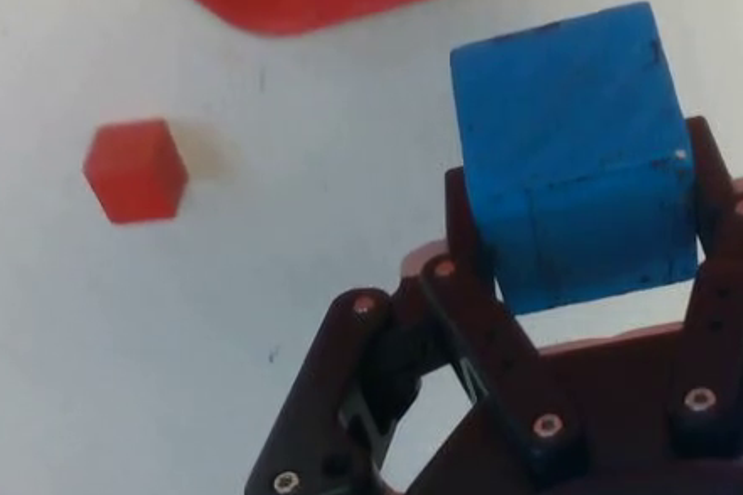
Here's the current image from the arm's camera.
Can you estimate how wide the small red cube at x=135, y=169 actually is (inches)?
1.6 in
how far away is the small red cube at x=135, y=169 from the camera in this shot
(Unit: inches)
15.9 in
